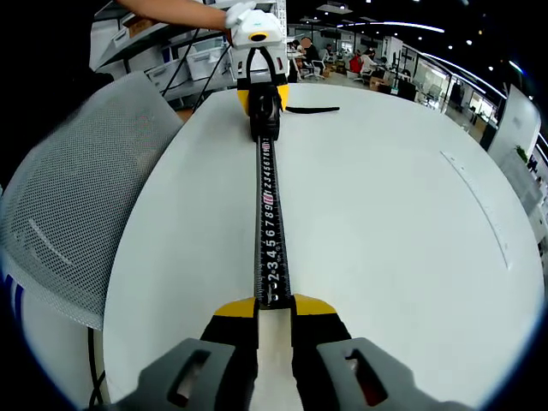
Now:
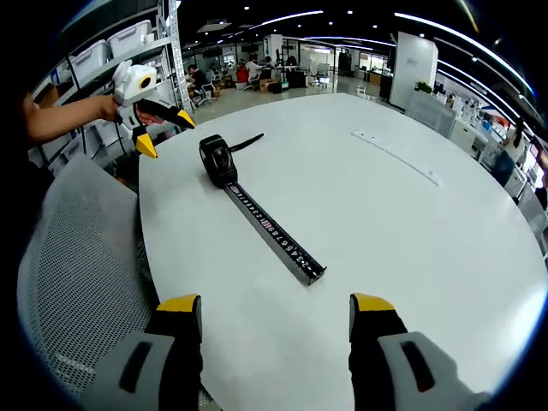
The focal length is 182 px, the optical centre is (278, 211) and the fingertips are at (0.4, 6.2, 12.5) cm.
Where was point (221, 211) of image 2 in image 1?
[238, 163]
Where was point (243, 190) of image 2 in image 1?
[273, 151]
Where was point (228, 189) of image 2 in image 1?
[258, 143]
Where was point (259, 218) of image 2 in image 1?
[265, 188]
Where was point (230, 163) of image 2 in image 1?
[274, 116]
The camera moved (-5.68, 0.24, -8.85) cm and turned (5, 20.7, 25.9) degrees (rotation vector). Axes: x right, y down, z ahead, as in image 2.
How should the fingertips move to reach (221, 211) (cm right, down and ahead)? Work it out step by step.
Same point in image 1: (238, 163)
Lens distortion: small
With the camera's turn undone = (238, 163) rotated by (-5, -20.7, -25.9) degrees = (145, 214)
Shift in x = 145 - 221 = -76 px
Pixels from centre = 145 - 278 = -133 px
Depth = (focal length * move right - pixels from centre * move ahead) / shift = (182 * (-5.68) - (-133) * (-8.85)) / (-76) = (-1033.76 - 1177.05) / (-76) = -2210.81 / (-76) = 29.1 cm
Right of the camera ~ -9.4 cm
Down from the camera ~ 0.0 cm
Offset = (right, down, depth) - fingertips = (-9.4, 0.0, 29.1) - (0.4, 6.2, 12.5) = (-9.8, -6.2, 16.6) cm
Between the fingers? no
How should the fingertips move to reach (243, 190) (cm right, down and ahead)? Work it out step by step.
Same point in image 1: (273, 151)
Lens distortion: small
With the camera's turn undone = (273, 151) rotated by (-5, -20.7, -25.9) degrees = (181, 187)
Shift in x = 181 - 243 = -62 px
Pixels from centre = 181 - 278 = -97 px
Depth = (focal length * move right - pixels from centre * move ahead) / shift = (182 * (-5.68) - (-97) * (-8.85)) / (-62) = (-1033.76 - 858.45) / (-62) = -1892.21 / (-62) = 30.5 cm
Right of the camera = (x - centre x) * depth / focal length = (243 - 278) * 30.5 / 182 = -5.9 cm
Down from the camera = (y - centre y) * depth / focal length = (190 - 211) * 30.5 / 182 = -3.5 cm
Offset = (right, down, depth) - fingertips = (-5.9, -3.5, 30.5) - (0.4, 6.2, 12.5) = (-6.3, -9.7, 18.0) cm
Between the fingers? no
